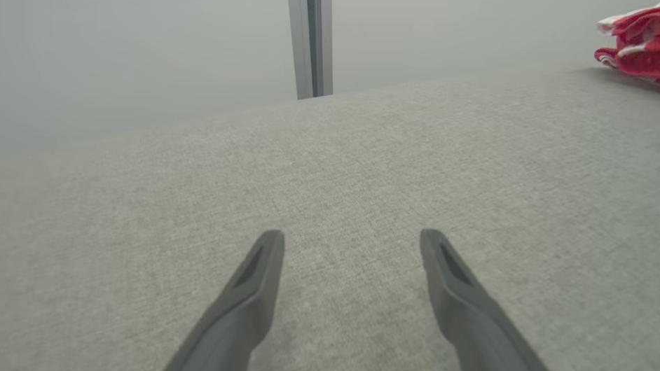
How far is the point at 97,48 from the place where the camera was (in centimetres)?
46.8

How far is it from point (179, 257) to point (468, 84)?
0.954ft

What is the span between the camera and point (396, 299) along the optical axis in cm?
11.3

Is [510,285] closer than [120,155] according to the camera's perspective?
Yes

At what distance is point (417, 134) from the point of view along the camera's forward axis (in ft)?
0.72

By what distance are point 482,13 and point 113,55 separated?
0.62 m

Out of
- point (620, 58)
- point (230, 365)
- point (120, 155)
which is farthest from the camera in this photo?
point (620, 58)

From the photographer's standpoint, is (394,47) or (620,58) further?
(394,47)

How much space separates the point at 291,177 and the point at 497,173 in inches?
4.23

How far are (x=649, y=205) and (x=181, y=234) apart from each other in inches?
8.48

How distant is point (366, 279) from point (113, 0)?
50.3 cm

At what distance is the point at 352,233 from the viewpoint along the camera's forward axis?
0.14 meters

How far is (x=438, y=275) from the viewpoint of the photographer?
0.08 metres

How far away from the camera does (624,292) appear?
0.362 ft

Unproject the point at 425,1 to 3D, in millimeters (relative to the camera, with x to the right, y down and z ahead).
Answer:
(166, -319, 606)

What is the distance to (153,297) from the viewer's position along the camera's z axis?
120 mm

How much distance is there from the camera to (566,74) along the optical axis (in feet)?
1.14

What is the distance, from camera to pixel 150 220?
0.16 metres

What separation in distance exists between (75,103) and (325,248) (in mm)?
506

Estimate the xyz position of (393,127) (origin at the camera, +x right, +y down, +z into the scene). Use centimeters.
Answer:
(4.2, -3.8, 23.0)

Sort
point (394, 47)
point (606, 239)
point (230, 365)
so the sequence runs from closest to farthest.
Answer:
point (230, 365) → point (606, 239) → point (394, 47)

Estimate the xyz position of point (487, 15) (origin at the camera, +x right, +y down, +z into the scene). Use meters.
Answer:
(0.304, -0.329, 0.662)

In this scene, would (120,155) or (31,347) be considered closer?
(31,347)
